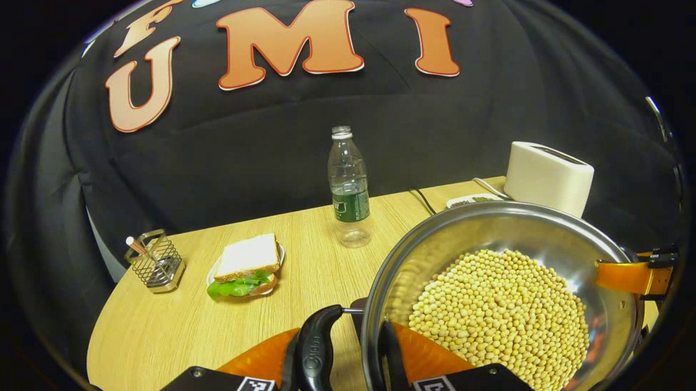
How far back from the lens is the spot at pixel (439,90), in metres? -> I'd estimate 0.486 metres.
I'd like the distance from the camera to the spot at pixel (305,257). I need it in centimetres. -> I'd say 36.4 centimetres.
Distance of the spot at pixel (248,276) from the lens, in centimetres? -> Depth: 28.9 centimetres.
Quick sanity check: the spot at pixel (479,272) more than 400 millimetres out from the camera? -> nope
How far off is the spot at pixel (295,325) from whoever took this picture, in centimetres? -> Close to 23.6 centimetres.
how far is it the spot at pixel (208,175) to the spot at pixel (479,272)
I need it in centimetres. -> roughly 63.3 centimetres
